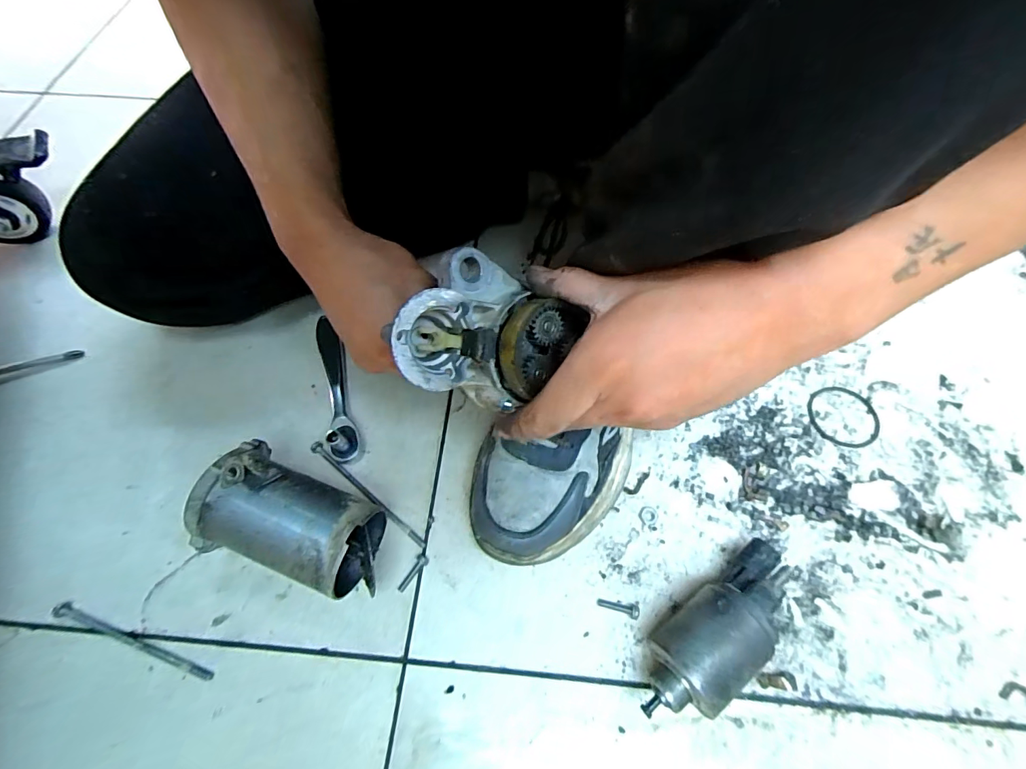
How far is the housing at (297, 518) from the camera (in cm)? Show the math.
Opposite edges: (194, 484), (378, 550)
Real span ≈ 13.7 cm
Span in pixels = √((378 - 194)² + (550 - 484)²) = 195 px
Focal length ≈ 460 px
Depth = focal length × real span / span in pixels = 460 × 13.7 / 195 = 32.3 cm
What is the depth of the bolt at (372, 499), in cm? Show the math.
Opposite edges: (313, 444), (424, 548)
Real span ≈ 12.2 cm
Span in pixels = √((424 - 313)² + (548 - 444)²) = 152 px
Depth = focal length × real span / span in pixels = 460 × 12.2 / 152 = 36.9 cm
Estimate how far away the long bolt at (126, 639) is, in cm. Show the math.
Opposite edges: (55, 606), (214, 673)
Real span ≈ 11.7 cm
Span in pixels = √((214 - 55)² + (673 - 606)²) = 173 px
Depth = focal length × real span / span in pixels = 460 × 11.7 / 173 = 31.1 cm
